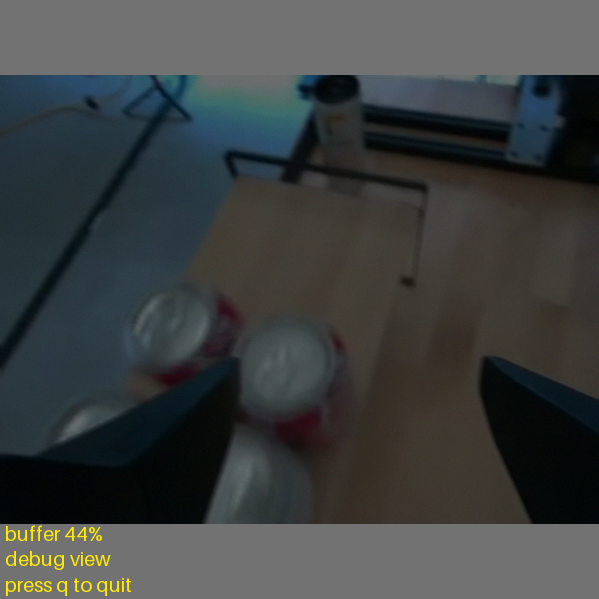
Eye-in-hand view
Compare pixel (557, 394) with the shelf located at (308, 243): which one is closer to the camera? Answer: pixel (557, 394)
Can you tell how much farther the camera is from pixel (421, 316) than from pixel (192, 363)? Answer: 26.3cm
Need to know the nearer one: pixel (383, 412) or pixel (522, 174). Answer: pixel (383, 412)
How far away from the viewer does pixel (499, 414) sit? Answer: 9.2cm
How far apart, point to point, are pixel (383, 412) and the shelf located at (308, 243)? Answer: 20.4cm
